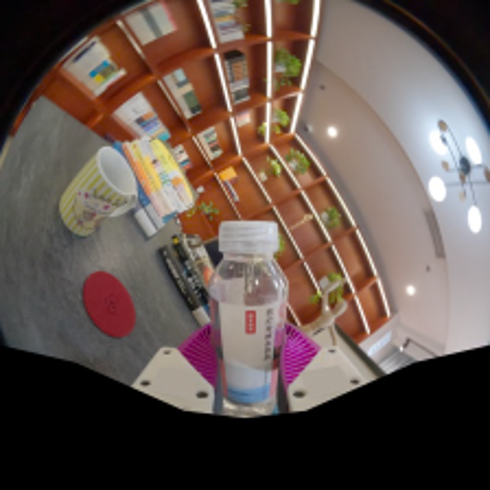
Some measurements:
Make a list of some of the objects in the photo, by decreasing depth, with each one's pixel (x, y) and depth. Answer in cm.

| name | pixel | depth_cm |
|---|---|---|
| green potted plant | [208, 208] | 248.7 |
| green potted plant | [298, 162] | 230.0 |
| green potted plant | [331, 217] | 227.8 |
| book | [200, 289] | 41.1 |
| book | [169, 257] | 38.1 |
| red round coaster | [110, 307] | 17.8 |
| yellow striped cup | [106, 187] | 14.9 |

